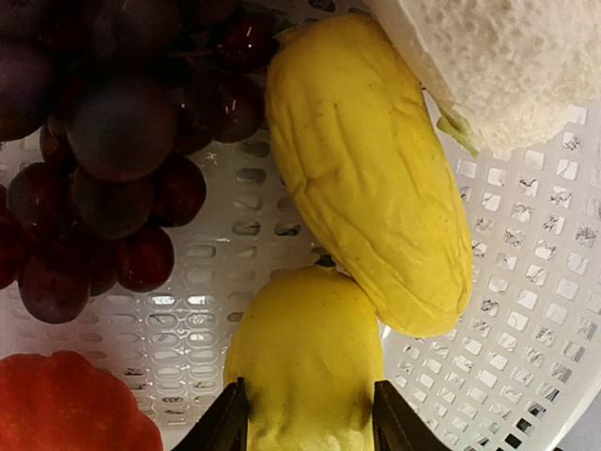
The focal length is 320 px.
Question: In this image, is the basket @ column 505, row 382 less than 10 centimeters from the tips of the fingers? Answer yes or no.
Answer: Yes.

